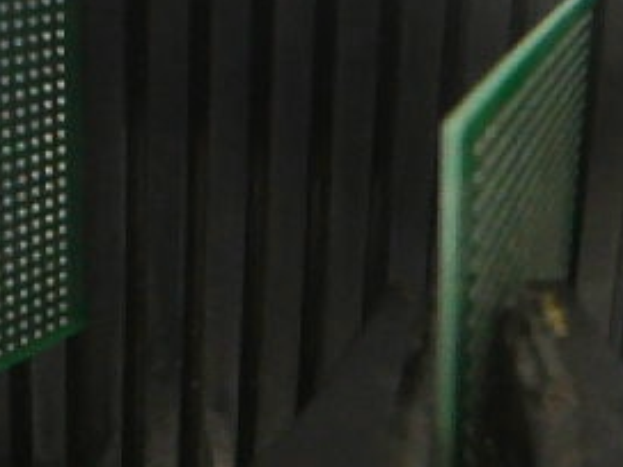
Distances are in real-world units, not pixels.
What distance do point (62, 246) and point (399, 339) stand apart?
8.9 cm

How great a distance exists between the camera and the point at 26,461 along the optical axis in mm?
202

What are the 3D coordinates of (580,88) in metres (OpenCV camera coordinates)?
(0.037, -0.020, 0.152)

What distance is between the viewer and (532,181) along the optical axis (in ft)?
0.415

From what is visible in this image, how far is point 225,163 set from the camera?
174mm

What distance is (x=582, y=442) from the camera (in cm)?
8.1

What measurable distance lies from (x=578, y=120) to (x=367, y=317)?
0.155ft

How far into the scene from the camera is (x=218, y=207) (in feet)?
0.580

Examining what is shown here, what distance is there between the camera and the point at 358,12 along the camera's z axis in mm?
161

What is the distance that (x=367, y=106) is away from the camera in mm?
165

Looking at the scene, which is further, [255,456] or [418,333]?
[255,456]

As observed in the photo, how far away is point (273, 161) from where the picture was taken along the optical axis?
6.77 inches

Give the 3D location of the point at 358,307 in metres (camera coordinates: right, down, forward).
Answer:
(0.007, 0.011, 0.176)

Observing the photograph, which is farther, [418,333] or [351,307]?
[351,307]

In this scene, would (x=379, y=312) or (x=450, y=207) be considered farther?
(x=379, y=312)

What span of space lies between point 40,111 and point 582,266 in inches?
3.27

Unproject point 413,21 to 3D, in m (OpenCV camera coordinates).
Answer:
(0.014, -0.030, 0.159)

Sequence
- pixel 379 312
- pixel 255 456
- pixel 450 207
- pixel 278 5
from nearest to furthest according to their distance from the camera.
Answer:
1. pixel 450 207
2. pixel 379 312
3. pixel 278 5
4. pixel 255 456

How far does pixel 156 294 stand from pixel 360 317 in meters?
0.033

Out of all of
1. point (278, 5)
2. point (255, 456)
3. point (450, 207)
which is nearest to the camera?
point (450, 207)

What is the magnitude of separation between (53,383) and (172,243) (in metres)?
0.032

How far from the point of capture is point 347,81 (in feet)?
0.541

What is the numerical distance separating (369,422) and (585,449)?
0.017m
